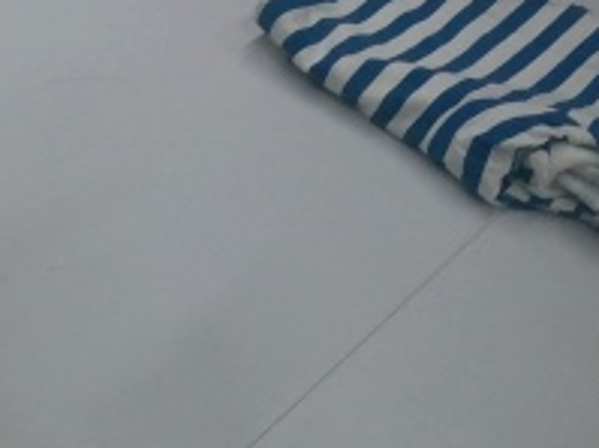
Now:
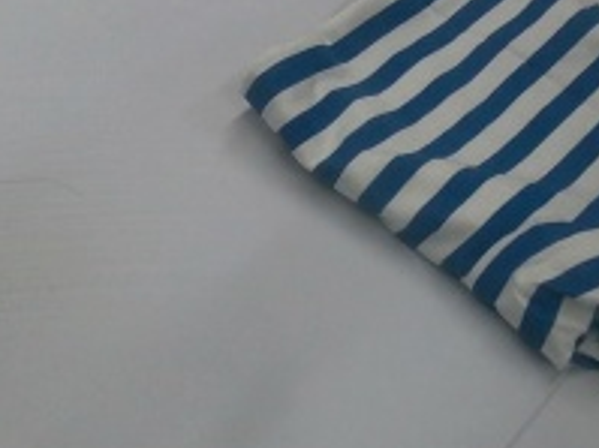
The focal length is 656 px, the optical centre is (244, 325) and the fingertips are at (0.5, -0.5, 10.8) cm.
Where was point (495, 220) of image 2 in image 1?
[442, 98]
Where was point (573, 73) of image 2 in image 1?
[507, 11]
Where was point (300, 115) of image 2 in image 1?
[298, 32]
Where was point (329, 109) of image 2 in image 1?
[320, 30]
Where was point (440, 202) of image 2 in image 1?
[402, 88]
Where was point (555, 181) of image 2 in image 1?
[491, 79]
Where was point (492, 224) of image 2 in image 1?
[439, 101]
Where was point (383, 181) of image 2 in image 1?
[360, 76]
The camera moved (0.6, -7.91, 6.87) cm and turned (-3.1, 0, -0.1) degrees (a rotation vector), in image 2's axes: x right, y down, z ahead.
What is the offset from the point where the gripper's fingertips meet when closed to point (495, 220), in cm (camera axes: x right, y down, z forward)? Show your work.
Match in image 1: (442, 98)
Lens distortion: small
Corrected for the turn = (442, 98) rotated by (3.1, 0, 0.1) degrees = (447, 58)
Disparity in y = 58 − 220 = -162 px
Pixels from centre = 58 − 325 = -267 px
Depth = (focal length × move down − pixels from centre × move ahead) / disparity = (656 × (-7.91) − (-267) × 6.87) / (-162) = (-5188.96 − (-1834.29)) / (-162) = -3354.67 / (-162) = 20.7 cm
Right of the camera = (x − centre x) × depth / focal length = (495 − 244) × 20.7 / 656 = 7.9 cm
Down from the camera = (y − centre y) × depth / focal length = (220 − 325) × 20.7 / 656 = -3.3 cm
From the fingertips = (right, down, depth) − fingertips = (7.9, -3.3, 20.7) − (0.5, -0.5, 10.8) = (7.4, -2.8, 9.9) cm
Between the fingers? no
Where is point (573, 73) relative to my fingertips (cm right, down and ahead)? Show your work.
Match in image 1: (507, 11)
Lens distortion: small
Corrected for the turn = (507, 11) rotated by (3.1, 0, 0.1) degrees = (515, -33)
Disparity in y = -33 − 73 = -106 px
Pixels from centre = -33 − 325 = -358 px
Depth = (focal length × move down − pixels from centre × move ahead) / disparity = (656 × (-7.91) − (-358) × 6.87) / (-106) = (-5188.96 − (-2459.46)) / (-106) = -2729.5 / (-106) = 25.8 cm
Right of the camera ≈ 13.1 cm
Down from the camera ≈ -10.0 cm
From the fingertips = (right, down, depth) − fingertips = (13.1, -10.0, 25.8) − (0.5, -0.5, 10.8) = (12.6, -9.5, 15.0) cm
Between the fingers? no
